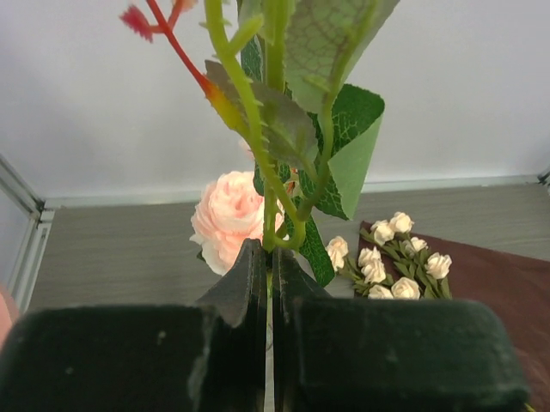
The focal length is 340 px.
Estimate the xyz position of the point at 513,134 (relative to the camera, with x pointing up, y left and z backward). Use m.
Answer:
(0.154, -0.498, -0.699)

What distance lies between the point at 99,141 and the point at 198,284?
1.015ft

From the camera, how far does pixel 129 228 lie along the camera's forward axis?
0.660 m

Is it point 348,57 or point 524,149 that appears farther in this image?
point 524,149

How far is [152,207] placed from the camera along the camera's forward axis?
692 millimetres

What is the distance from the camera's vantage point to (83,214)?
671mm

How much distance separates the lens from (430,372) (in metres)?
0.030

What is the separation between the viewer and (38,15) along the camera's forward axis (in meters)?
0.414

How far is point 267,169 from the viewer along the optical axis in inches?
4.23

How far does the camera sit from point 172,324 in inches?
1.31

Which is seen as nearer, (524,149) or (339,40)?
(339,40)

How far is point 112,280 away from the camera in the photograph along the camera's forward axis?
0.600 meters

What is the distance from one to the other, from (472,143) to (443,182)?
11.4cm

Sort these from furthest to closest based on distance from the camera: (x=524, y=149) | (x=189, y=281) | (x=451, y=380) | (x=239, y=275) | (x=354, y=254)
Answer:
1. (x=524, y=149)
2. (x=354, y=254)
3. (x=189, y=281)
4. (x=239, y=275)
5. (x=451, y=380)

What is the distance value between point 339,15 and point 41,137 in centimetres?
65.0

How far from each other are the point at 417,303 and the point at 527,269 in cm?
81.5

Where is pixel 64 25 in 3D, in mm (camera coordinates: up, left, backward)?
(234, 271, -426)

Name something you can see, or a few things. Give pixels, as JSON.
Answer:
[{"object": "thin green stem", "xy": [268, 215]}]
